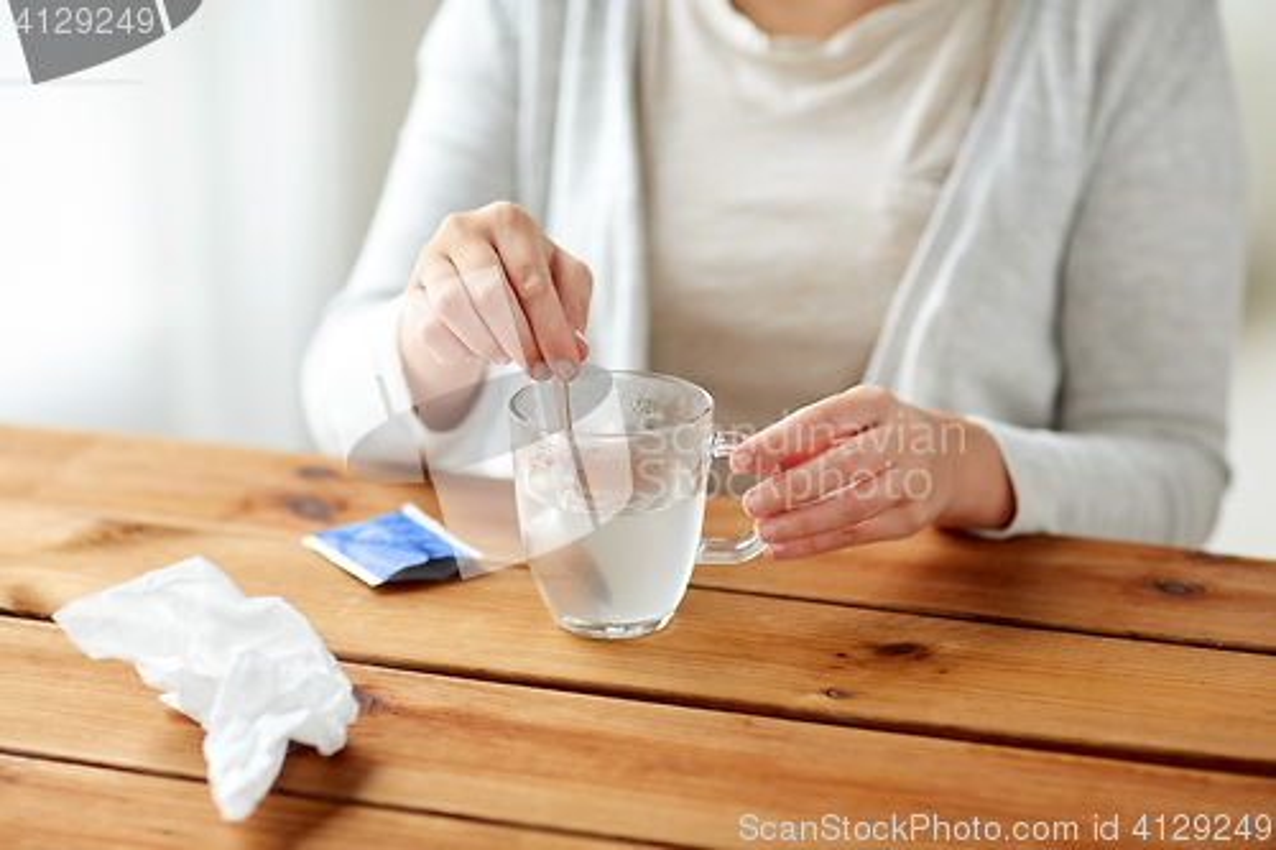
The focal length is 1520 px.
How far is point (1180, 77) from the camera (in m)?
0.887
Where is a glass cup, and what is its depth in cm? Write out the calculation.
Pixel: (618, 499)
Opposite edges: (616, 373), (621, 636)
Size in pixels = √((621 − 616)² + (636 − 373)²) = 263 px
Physical size ≈ 10.7 cm
Depth = focal length × physical size ÷ size in pixels = 1520 × 10.7 ÷ 263 = 61.8 cm
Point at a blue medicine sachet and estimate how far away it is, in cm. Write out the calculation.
Pixel: (394, 547)
Opposite edges: (302, 542), (481, 552)
Size in pixels = √((481 − 302)² + (552 − 542)²) = 179 px
Physical size ≈ 8.3 cm
Depth = focal length × physical size ÷ size in pixels = 1520 × 8.3 ÷ 179 = 70.5 cm
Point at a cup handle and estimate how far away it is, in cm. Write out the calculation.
Pixel: (728, 542)
Opposite edges: (726, 432), (731, 562)
Size in pixels = √((731 − 726)² + (562 − 432)²) = 130 px
Physical size ≈ 5.7 cm
Depth = focal length × physical size ÷ size in pixels = 1520 × 5.7 ÷ 130 = 66.6 cm
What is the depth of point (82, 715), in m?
0.578
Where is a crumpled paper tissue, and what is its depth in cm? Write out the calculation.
Pixel: (223, 670)
Opposite edges: (111, 588), (335, 751)
Size in pixels = √((335 − 111)² + (751 − 588)²) = 277 px
Physical size ≈ 10.5 cm
Depth = focal length × physical size ÷ size in pixels = 1520 × 10.5 ÷ 277 = 57.6 cm
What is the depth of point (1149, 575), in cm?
71.2
